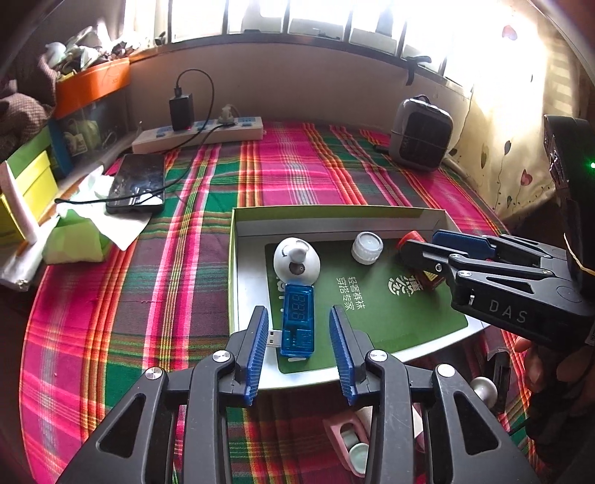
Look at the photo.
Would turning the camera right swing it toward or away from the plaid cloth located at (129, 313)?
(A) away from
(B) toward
(A)
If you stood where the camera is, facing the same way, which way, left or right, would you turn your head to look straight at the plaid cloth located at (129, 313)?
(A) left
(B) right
(A)
